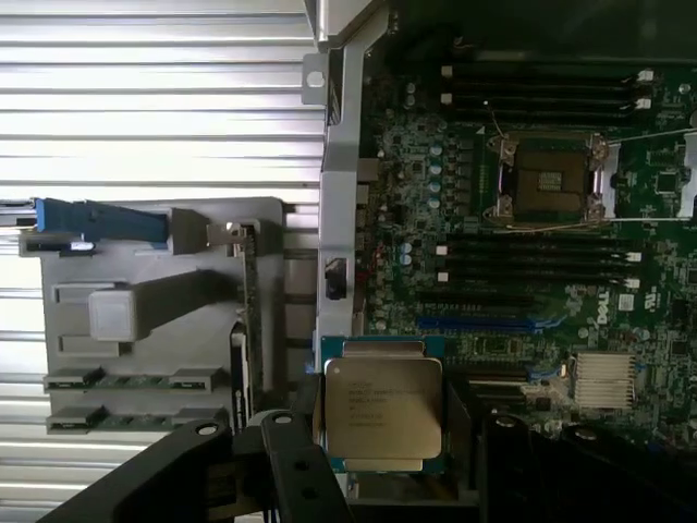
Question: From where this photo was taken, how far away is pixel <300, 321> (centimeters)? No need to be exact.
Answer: 38

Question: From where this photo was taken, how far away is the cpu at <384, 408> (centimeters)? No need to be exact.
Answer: 13

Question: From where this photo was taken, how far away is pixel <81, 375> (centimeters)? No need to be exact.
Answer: 36

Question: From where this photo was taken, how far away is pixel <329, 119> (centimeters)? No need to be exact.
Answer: 21

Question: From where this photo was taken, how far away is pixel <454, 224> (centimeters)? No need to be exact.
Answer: 35

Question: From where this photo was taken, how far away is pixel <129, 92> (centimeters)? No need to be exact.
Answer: 37

